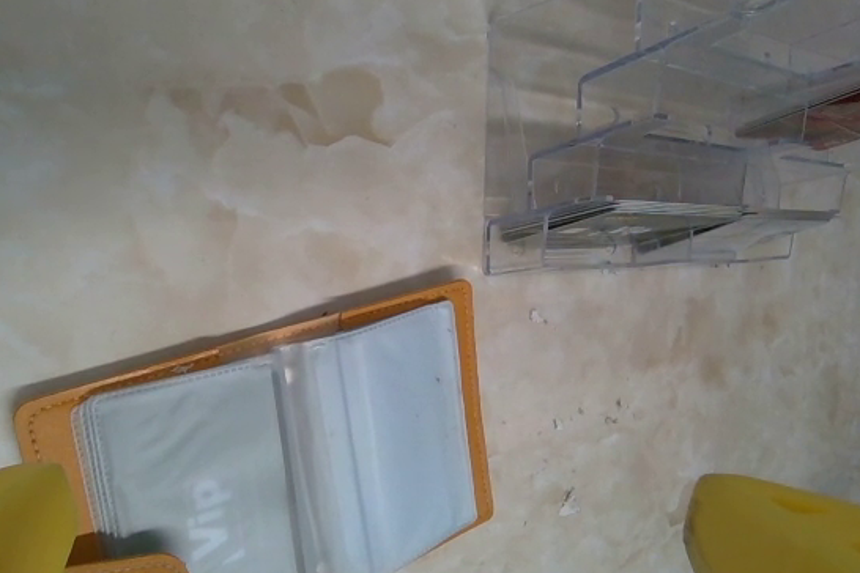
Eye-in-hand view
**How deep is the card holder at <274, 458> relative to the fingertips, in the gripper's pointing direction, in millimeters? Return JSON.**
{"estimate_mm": 83}

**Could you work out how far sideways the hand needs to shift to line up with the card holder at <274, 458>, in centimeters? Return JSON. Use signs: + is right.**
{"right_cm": -3.4}

